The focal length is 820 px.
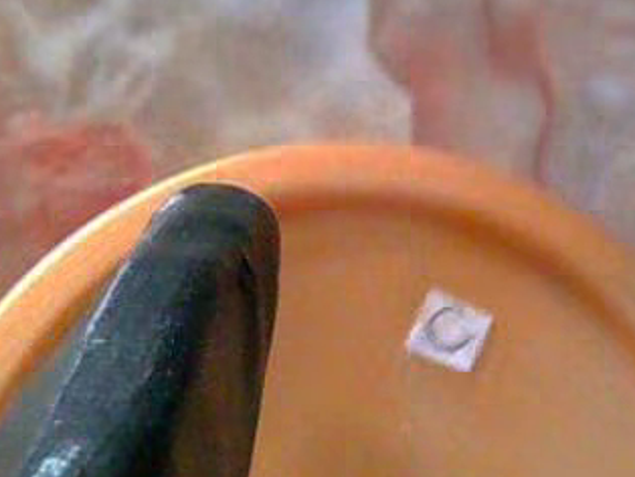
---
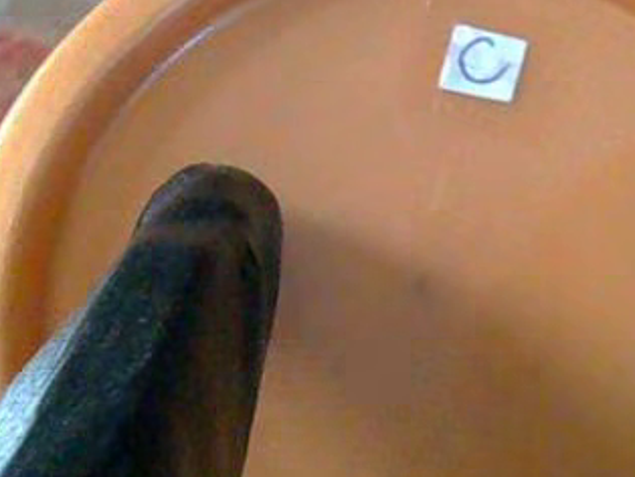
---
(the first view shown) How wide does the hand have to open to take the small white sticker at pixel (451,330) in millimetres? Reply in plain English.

Something like 12 mm.

